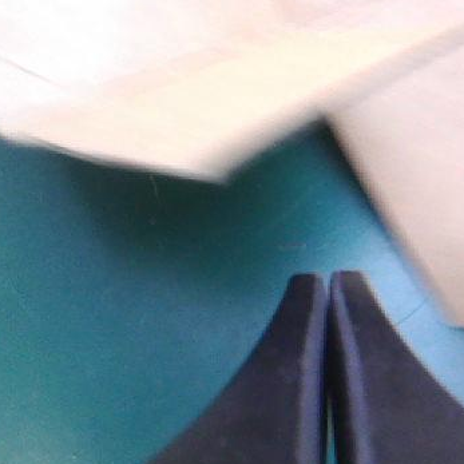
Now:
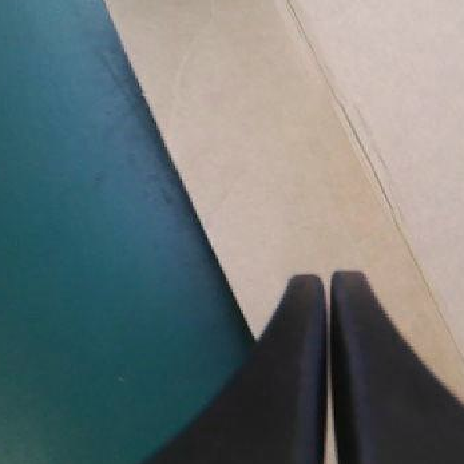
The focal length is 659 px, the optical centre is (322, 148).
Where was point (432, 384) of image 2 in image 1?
on the gripper
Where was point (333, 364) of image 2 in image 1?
on the gripper
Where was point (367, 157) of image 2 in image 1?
out of view
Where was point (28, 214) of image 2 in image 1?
out of view
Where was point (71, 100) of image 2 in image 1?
out of view
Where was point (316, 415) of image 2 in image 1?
on the gripper
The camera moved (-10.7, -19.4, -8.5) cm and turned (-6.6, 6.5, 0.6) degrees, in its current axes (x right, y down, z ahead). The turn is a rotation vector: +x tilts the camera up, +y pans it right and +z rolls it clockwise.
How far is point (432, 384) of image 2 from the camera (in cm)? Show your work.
Same point in image 1: it moves with the camera, so can't triangulate
Estimated depth ≈ 8.1 cm
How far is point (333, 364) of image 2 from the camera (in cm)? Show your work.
Same point in image 1: it moves with the camera, so can't triangulate
Estimated depth ≈ 10.1 cm
